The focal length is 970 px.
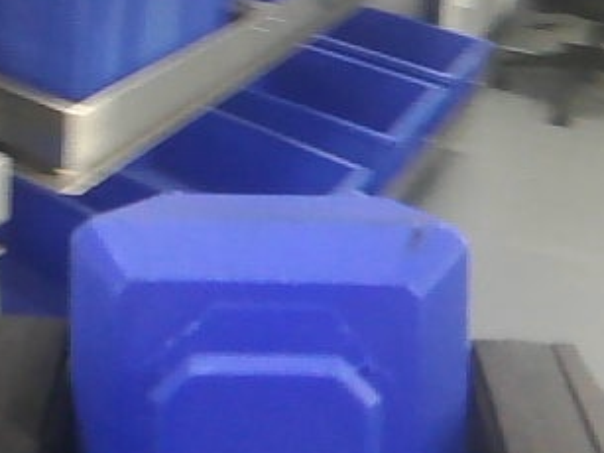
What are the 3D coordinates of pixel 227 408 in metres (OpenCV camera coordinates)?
(-0.007, 0.017, 0.093)

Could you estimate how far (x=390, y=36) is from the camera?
2714mm

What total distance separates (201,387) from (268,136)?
1.655 m

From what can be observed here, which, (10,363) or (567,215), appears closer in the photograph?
(10,363)

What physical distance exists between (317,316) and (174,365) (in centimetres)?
1.5

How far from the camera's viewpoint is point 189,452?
0.310 ft

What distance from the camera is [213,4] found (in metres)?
1.107

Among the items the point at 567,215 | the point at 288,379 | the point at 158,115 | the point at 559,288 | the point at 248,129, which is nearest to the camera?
the point at 288,379

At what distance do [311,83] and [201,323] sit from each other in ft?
7.501

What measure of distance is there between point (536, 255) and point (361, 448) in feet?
8.313

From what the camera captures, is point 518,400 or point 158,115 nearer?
point 518,400

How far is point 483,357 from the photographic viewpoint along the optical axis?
109mm

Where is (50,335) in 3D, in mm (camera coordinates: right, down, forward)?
(-29, 13, 111)

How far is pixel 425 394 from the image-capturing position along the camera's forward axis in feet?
0.328

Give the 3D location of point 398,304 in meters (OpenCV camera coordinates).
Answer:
(0.009, 0.008, 0.096)

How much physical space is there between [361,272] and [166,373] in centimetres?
2.2

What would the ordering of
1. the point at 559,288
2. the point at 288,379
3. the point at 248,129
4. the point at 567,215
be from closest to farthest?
the point at 288,379 → the point at 248,129 → the point at 559,288 → the point at 567,215

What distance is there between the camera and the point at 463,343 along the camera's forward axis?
10.6cm

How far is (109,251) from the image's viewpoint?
3.92 inches

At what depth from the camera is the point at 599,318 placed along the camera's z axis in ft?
7.564

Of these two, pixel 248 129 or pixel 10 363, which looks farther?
pixel 248 129

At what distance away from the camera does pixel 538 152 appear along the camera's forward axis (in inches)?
124.12

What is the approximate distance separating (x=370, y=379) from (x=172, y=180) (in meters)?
1.551
